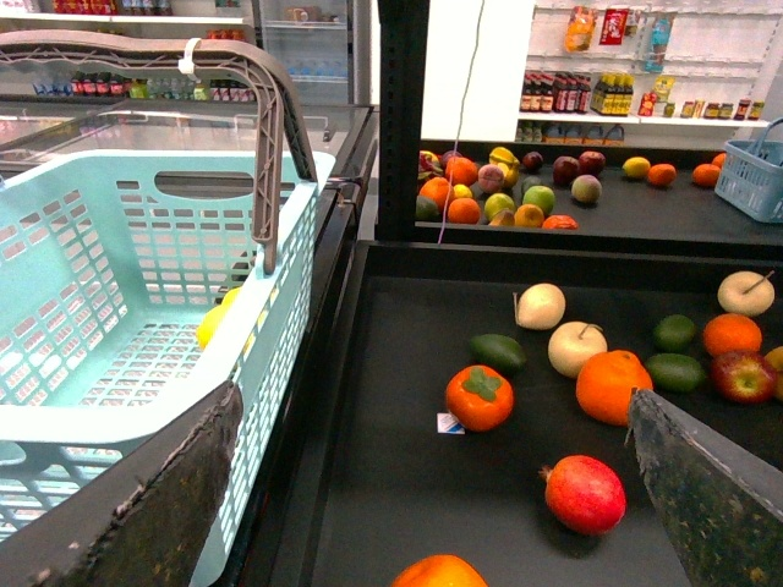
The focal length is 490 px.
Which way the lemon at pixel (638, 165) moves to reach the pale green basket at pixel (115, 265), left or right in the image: left.
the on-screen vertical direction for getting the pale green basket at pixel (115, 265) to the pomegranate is down
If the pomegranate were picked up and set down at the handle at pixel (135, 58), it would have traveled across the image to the left.
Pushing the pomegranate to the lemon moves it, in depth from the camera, farther
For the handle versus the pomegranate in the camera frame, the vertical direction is up.
